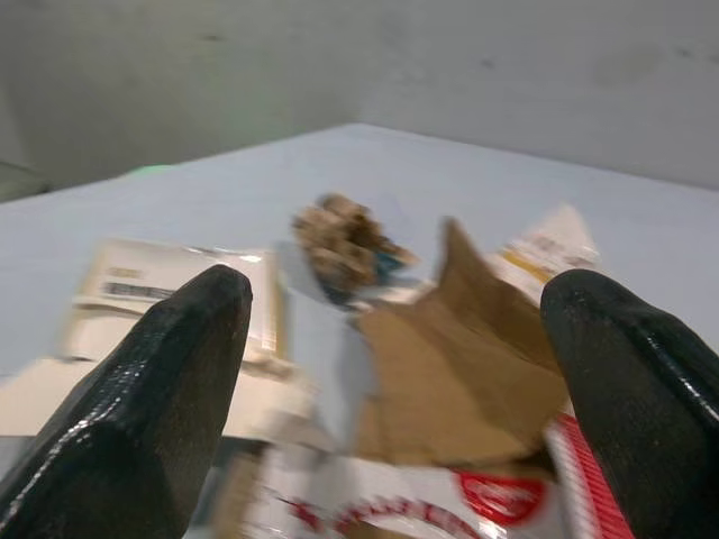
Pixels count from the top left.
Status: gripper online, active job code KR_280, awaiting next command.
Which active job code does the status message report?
The active job code reported is KR_280.

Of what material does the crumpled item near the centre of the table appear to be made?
Brown paper

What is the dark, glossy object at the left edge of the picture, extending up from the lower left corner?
It is one of the gripper's fingers.

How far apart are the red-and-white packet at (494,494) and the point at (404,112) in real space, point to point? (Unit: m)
about 0.782 m

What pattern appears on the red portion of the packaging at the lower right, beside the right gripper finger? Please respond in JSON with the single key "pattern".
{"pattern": "stripes"}

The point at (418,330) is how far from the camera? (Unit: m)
about 0.235 m

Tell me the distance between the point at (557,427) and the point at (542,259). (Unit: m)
about 0.113 m

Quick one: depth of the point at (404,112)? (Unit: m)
about 0.856 m

